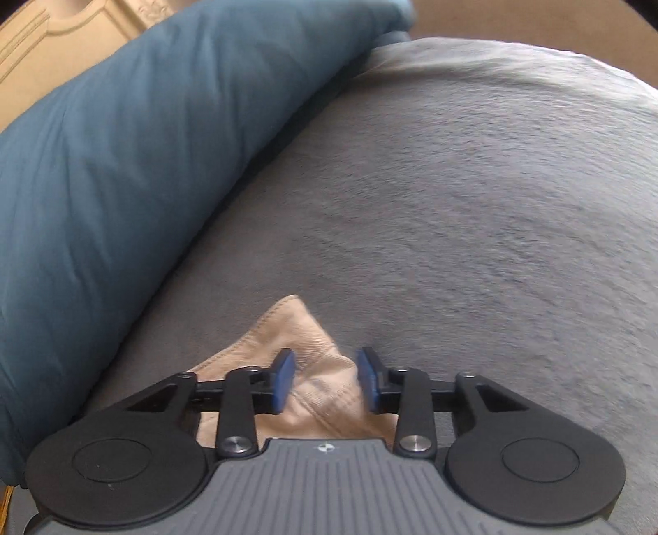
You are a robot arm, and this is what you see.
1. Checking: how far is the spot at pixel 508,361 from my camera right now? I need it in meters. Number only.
0.123
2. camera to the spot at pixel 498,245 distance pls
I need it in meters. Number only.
0.151
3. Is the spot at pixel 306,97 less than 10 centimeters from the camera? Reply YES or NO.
NO
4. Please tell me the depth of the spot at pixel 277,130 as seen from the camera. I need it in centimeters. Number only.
28.7
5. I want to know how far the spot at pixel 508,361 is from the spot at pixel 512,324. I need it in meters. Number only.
0.019
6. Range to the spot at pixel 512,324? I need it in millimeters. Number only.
130
